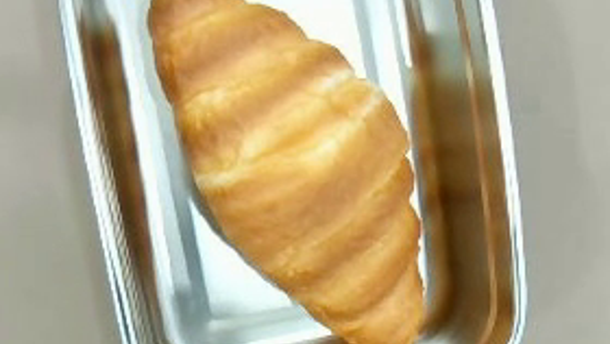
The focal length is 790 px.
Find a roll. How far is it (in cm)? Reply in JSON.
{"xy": [290, 162], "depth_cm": 24.9}
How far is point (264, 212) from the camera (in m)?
0.254
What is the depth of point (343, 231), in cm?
25.5
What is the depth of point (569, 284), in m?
0.300
